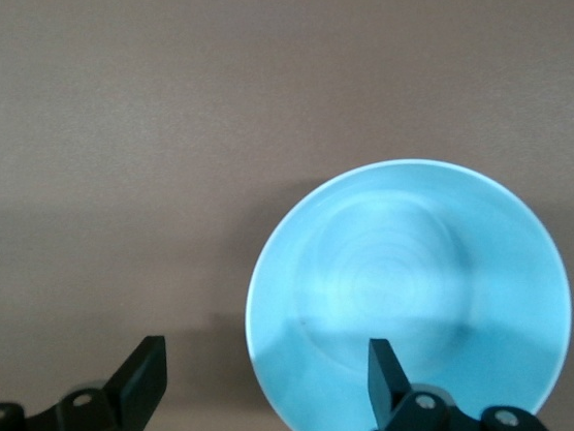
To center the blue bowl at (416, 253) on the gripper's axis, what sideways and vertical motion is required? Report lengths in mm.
Go 68 mm right and 34 mm up.
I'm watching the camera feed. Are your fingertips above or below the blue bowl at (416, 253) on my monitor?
The fingertips appear below the blue bowl at (416, 253) in the photo.
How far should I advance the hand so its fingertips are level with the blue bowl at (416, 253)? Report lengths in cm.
2.9 cm or so.
